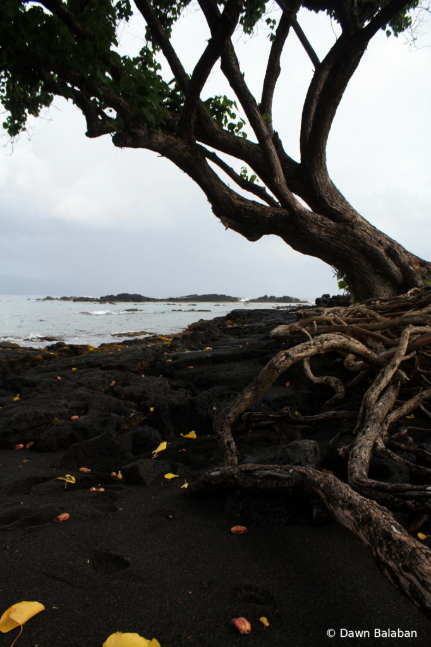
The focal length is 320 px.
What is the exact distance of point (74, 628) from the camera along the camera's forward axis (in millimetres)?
1252

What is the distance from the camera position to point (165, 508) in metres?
2.14

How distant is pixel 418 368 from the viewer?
356 cm

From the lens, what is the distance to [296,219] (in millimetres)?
6379

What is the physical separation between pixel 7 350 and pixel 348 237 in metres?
8.71

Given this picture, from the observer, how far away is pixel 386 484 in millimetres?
1584

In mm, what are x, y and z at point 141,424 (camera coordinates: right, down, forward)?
(-863, 1179, 3760)

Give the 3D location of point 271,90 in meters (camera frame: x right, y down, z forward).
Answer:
(1.21, -5.04, 6.98)

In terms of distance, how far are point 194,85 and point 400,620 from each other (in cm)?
641

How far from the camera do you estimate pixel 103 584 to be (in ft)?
4.85

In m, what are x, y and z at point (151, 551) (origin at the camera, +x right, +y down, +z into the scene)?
(-0.34, 1.22, 1.72)

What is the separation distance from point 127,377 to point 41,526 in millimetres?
3481

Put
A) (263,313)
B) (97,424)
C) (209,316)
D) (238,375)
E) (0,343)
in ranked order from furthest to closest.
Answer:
(209,316)
(263,313)
(0,343)
(238,375)
(97,424)

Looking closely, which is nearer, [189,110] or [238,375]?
[238,375]

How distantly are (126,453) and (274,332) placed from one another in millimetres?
1957

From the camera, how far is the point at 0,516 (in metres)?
2.04

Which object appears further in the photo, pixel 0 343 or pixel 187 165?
pixel 0 343

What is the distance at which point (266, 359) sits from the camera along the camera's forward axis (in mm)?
5137

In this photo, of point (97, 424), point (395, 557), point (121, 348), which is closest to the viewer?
point (395, 557)

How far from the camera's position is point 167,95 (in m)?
6.42

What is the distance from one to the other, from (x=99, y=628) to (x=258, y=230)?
6.49 metres

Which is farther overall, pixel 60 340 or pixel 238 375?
pixel 60 340

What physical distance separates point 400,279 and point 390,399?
192 inches
